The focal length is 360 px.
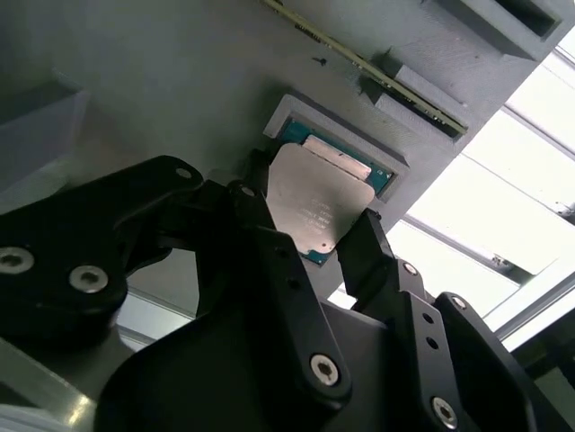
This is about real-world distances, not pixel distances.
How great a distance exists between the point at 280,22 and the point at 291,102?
2.8 cm

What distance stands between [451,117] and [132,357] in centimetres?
11.6

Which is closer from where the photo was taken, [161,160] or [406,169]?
[161,160]

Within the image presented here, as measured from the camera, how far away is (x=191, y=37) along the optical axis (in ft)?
0.422

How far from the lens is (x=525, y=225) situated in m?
0.172

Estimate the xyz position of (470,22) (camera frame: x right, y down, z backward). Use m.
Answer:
(0.061, -0.063, -0.116)

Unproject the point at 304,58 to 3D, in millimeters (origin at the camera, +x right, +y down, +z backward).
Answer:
(7, -57, -131)

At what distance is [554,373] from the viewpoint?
1.388 m

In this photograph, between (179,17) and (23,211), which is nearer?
(23,211)

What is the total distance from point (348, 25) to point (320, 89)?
0.024 m

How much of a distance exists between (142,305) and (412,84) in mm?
186

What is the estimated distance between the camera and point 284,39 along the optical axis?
0.419ft

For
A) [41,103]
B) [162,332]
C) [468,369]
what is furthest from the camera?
[162,332]

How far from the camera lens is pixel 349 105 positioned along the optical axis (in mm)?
139

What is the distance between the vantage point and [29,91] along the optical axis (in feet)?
0.420

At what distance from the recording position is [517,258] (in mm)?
182

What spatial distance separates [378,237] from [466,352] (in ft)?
0.164

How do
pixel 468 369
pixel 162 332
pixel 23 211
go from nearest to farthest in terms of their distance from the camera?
pixel 23 211, pixel 468 369, pixel 162 332

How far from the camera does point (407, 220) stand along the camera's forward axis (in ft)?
0.564

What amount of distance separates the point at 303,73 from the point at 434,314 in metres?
0.094

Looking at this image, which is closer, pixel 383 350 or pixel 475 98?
pixel 383 350

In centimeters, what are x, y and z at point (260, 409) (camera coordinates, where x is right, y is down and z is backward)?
(-0.4, 3.4, -6.1)

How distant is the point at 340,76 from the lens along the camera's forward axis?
133 mm
